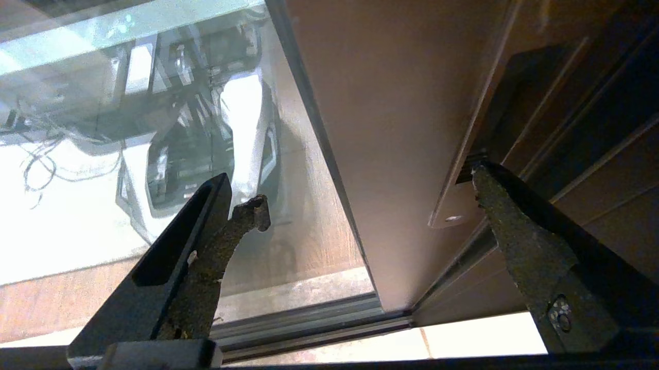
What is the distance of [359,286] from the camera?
1.014 meters

